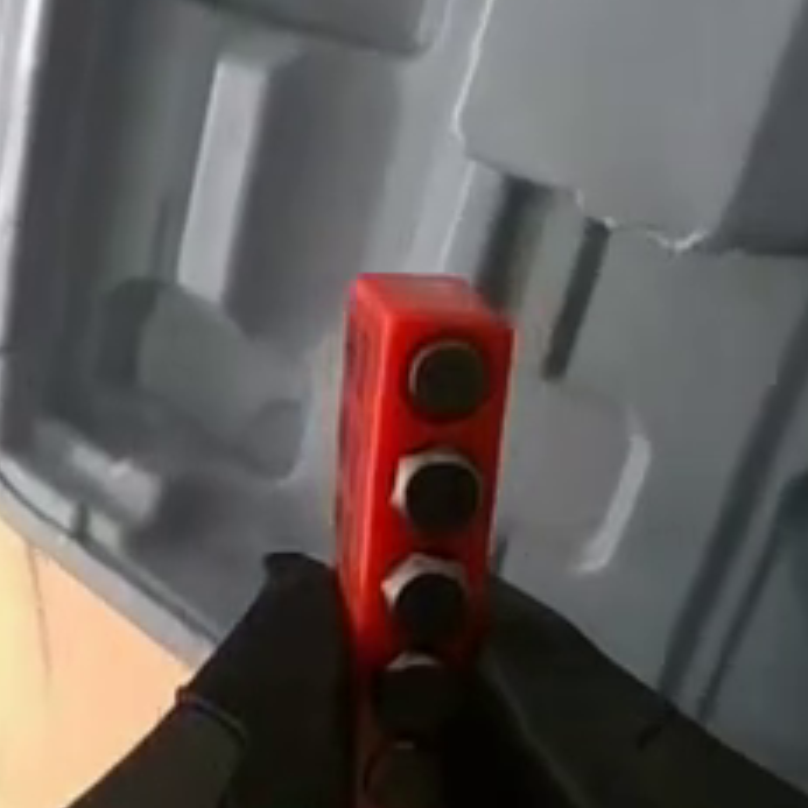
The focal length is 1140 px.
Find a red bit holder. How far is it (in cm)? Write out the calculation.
Location: (431, 341)
Edge pixels: (346, 584), (482, 591)
Span in pixels = √((482 − 346)² + (591 − 584)²) = 136 px
Real span ≈ 1.0 cm
Depth = focal length × real span ÷ span in pixels = 1140 × 1.0 ÷ 136 = 8.4 cm
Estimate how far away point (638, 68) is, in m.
0.094
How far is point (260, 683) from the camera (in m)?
0.077
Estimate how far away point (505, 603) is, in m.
0.092
